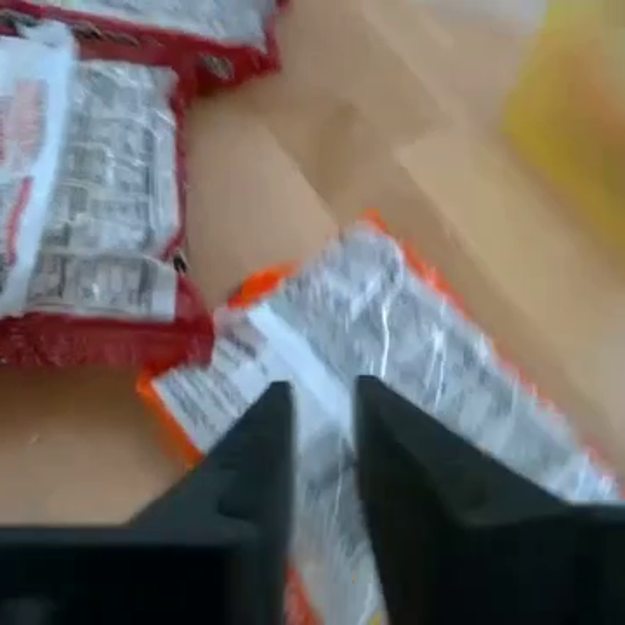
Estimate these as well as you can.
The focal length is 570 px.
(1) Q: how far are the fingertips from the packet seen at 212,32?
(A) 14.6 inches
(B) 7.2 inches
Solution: B
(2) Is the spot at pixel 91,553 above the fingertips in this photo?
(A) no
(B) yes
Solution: A
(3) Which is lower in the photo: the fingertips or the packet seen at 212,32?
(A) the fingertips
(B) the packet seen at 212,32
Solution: A
